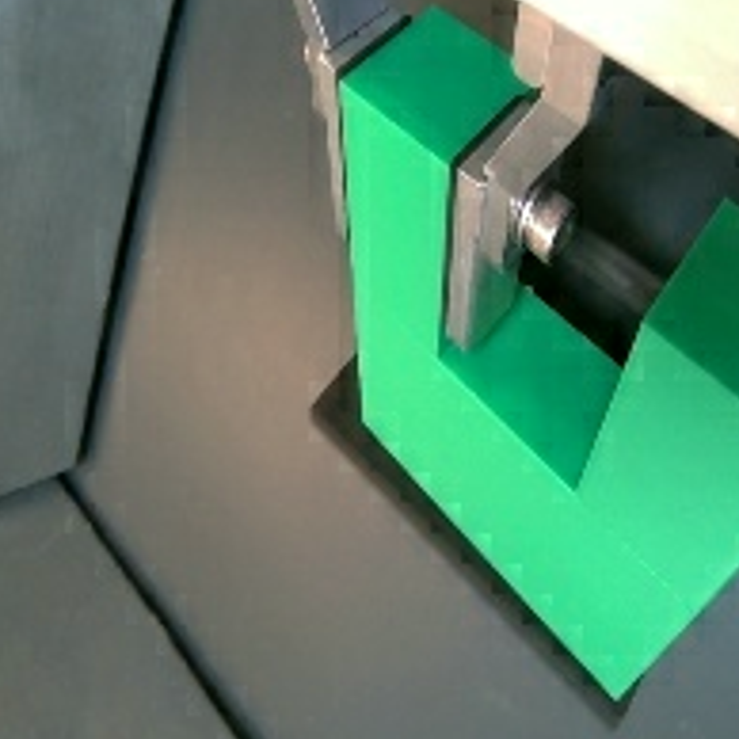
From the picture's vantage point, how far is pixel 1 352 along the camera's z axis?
0.313m

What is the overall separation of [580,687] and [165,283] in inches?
9.13

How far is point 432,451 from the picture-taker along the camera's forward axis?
0.166 metres

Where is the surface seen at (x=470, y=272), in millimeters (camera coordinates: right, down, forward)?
(21, -15, 120)

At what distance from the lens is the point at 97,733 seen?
11.61 inches

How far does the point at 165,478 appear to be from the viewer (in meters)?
0.312

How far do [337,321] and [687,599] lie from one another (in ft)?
0.523

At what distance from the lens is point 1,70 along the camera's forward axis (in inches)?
10.63

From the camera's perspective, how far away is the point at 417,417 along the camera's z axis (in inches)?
6.46

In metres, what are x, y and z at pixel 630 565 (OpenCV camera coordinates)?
(0.055, 0.031, 0.123)

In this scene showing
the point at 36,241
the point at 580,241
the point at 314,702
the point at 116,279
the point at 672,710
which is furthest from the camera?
the point at 116,279

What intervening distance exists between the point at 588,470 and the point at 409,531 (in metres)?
0.124

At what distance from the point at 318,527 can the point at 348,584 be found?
0.075ft

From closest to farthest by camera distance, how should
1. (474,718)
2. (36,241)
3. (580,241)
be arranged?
(580,241)
(474,718)
(36,241)

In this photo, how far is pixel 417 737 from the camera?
0.791 feet

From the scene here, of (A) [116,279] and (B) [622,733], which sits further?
(A) [116,279]

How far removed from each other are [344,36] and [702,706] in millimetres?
182

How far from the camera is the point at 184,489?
0.305 m

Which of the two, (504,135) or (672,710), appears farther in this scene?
(672,710)

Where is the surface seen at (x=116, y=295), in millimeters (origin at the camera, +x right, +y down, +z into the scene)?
(-135, -30, 321)

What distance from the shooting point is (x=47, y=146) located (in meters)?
0.283

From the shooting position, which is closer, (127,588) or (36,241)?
(36,241)

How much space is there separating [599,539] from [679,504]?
0.083ft
